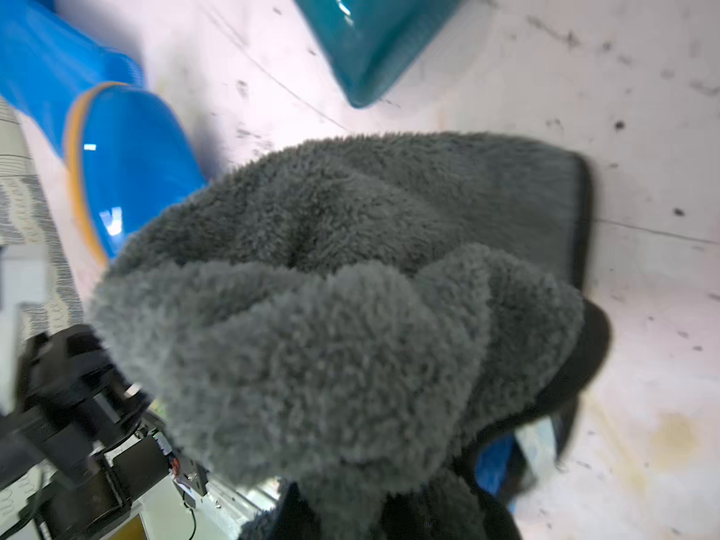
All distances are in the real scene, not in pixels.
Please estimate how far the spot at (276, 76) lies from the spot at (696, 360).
8.7 in

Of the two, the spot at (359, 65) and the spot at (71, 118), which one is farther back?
the spot at (71, 118)

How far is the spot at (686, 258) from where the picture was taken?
4.3 in

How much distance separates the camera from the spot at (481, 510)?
2.9 in

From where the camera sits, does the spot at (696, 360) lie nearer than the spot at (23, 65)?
yes

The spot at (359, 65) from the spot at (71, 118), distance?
7.2 in

